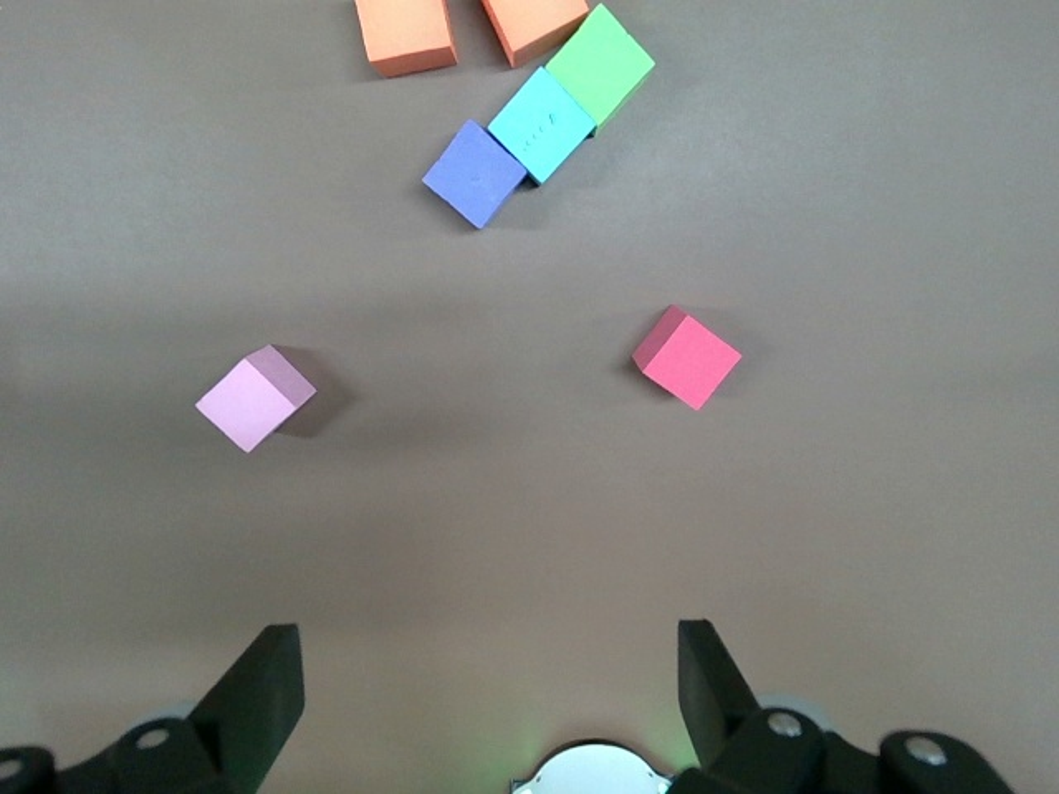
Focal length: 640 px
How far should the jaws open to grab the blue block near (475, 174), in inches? Around 2.3 inches across.
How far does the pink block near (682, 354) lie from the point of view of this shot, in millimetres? Close to 530 millimetres.
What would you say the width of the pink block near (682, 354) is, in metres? Looks like 0.074 metres.
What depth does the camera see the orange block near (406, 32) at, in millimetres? That's 462 millimetres.
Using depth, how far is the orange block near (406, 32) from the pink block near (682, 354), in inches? I get 12.7 inches.
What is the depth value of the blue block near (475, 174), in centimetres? Somewhere near 49.0 centimetres.
